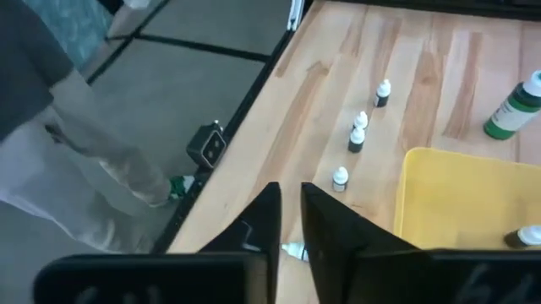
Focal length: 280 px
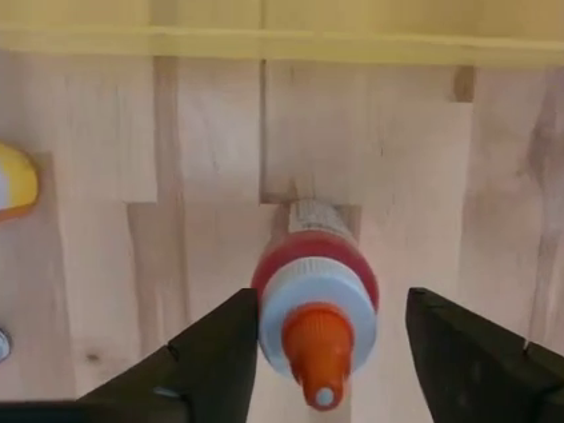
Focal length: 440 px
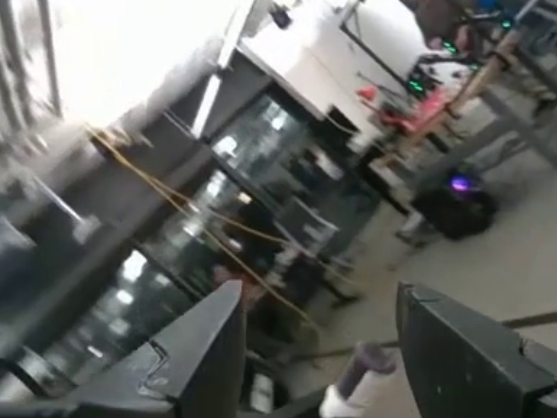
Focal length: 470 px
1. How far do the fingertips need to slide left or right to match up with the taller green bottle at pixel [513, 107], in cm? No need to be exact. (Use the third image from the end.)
right: 28 centimetres
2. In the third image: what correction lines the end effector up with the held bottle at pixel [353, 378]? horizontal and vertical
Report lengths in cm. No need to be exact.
right: 2 centimetres, then down: 7 centimetres
